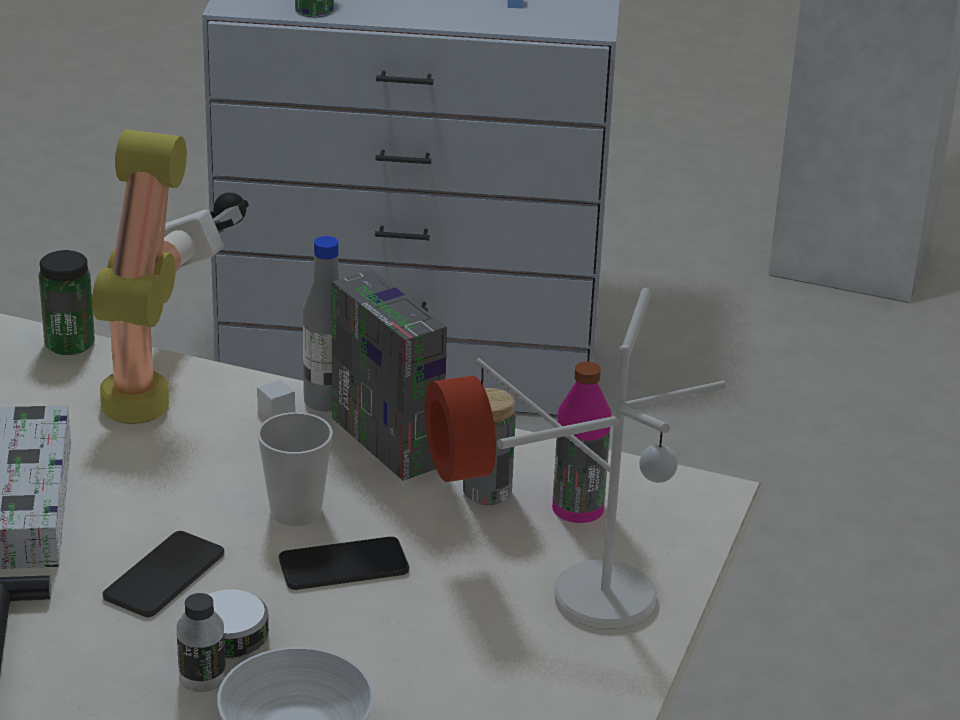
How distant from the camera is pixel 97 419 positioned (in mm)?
2715

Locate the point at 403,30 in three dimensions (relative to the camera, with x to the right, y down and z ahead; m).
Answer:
(-0.143, -0.616, 4.008)

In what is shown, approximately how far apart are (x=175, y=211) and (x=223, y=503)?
2.65 meters

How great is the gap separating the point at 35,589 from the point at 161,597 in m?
0.14

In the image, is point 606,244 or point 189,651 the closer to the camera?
point 189,651

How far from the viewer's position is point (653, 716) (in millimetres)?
2264

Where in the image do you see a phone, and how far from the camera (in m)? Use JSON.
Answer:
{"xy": [163, 573], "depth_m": 2.433}

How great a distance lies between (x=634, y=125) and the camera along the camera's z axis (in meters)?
5.63

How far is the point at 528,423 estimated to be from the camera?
4.39 metres

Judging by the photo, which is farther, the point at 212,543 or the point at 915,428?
the point at 915,428

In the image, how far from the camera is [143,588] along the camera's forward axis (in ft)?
7.90

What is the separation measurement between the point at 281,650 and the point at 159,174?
0.68 m

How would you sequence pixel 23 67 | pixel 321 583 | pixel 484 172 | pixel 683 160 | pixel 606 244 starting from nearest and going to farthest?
pixel 321 583
pixel 484 172
pixel 606 244
pixel 683 160
pixel 23 67

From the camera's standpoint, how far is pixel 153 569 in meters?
2.44

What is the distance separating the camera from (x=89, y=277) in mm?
2810

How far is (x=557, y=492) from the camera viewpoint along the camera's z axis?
2.55 m

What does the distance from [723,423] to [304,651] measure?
2264mm

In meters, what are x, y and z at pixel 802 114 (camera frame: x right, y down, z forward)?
(0.712, -0.542, 4.732)

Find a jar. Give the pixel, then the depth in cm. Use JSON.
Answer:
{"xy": [66, 302], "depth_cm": 279.6}
